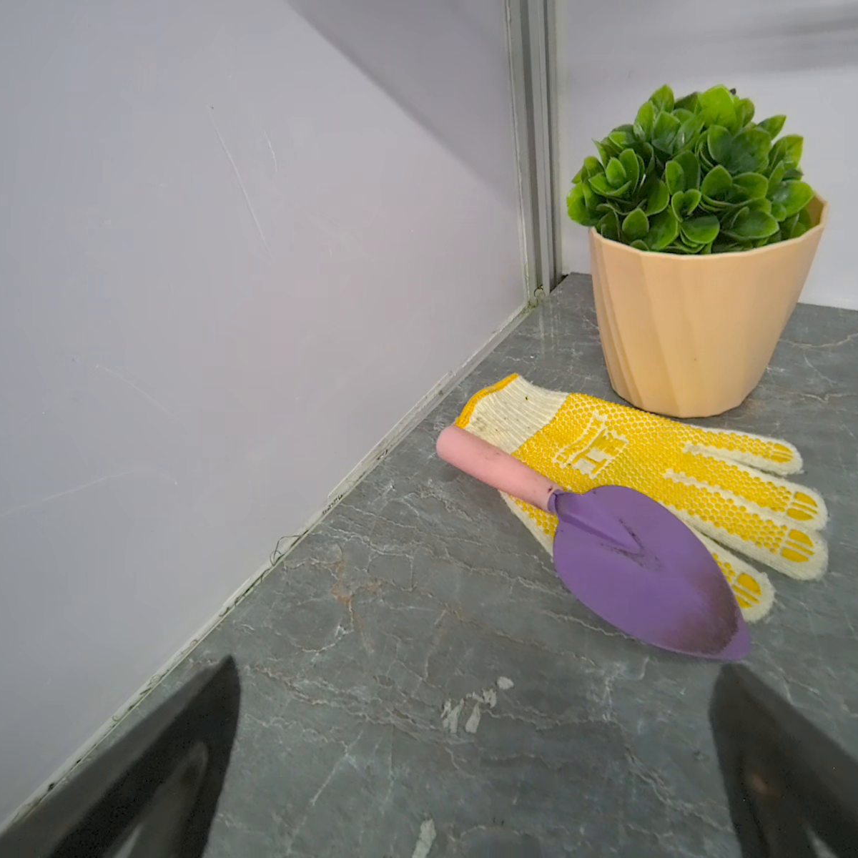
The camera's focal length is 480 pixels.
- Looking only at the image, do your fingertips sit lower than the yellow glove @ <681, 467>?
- Yes
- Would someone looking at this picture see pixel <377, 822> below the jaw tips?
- Yes
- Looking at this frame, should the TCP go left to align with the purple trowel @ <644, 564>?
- No
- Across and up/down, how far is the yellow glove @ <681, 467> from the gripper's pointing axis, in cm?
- Right by 14.3 cm, down by 7.5 cm
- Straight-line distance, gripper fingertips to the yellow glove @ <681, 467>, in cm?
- 25.8 cm
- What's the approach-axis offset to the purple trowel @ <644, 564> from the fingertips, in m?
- 0.126 m
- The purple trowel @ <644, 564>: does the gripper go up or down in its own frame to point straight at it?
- Down
